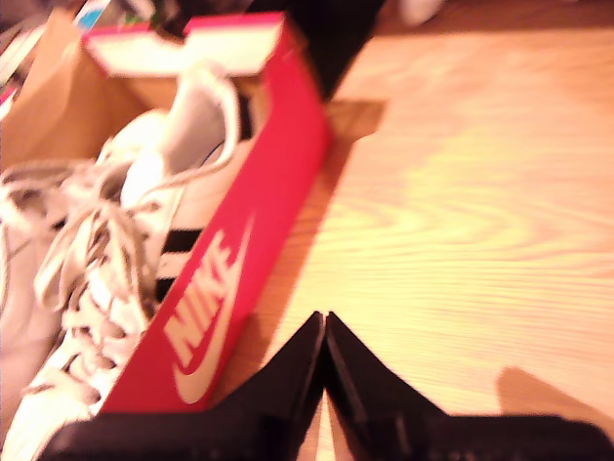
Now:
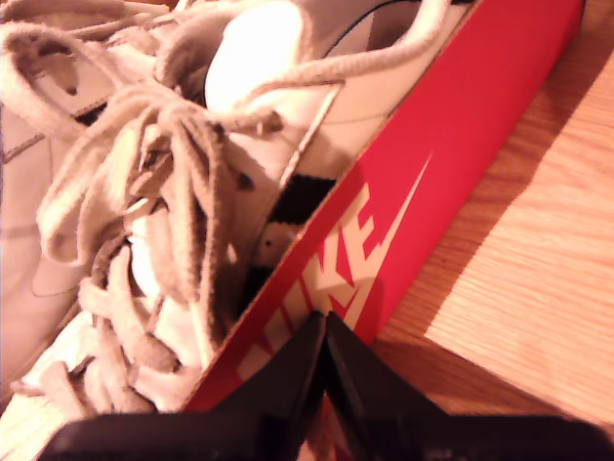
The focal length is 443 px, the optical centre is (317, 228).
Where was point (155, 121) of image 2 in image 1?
[99, 216]
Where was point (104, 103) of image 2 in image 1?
[65, 216]
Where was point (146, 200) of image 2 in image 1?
[97, 260]
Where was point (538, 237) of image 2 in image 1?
[324, 246]
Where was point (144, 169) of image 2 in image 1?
[94, 243]
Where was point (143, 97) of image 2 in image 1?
[90, 207]
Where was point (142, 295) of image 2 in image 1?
[100, 305]
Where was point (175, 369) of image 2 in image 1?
[123, 336]
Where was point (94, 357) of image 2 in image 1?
[76, 356]
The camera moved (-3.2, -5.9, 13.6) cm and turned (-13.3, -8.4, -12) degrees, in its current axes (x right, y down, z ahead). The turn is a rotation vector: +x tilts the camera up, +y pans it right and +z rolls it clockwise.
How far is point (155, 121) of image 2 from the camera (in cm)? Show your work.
In image 1: (99, 216)
Lens distortion: small
With the camera's turn undone = (99, 216) rotated by (13.3, 8.4, 12) degrees = (185, 76)
Shift in y = 76 - 121 = -45 px
Pixels from centre = 76 - 228 = -152 px
Depth = (focal length · move down - pixels from centre · move ahead) / shift = (443 · (-5.9) - (-152) · 13.6) / (-45) = (-2613.7 - (-2067.2)) / (-45) = -546.5 / (-45) = 12.1 cm
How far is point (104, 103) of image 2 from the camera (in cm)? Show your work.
In image 1: (65, 216)
Lens distortion: small
With the camera's turn undone = (65, 216) rotated by (13.3, 8.4, 12) degrees = (154, 70)
Shift in x = 154 - 104 = 50 px
Pixels from centre = 154 - 317 = -163 px
Depth = (focal length · move right - pixels from centre · move ahead) / shift = (443 · (-3.2) - (-163) · 13.6) / 50 = (-1417.6 - (-2216.8)) / 50 = 799.2 / 50 = 16.0 cm
